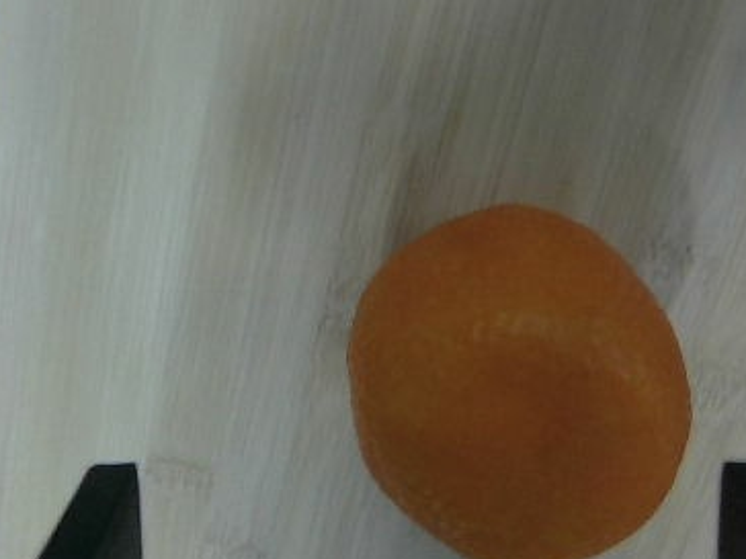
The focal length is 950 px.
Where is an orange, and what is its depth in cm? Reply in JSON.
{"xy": [521, 410], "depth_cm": 17.8}
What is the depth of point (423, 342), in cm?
18.5
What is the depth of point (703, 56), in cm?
22.6
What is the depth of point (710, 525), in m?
0.27
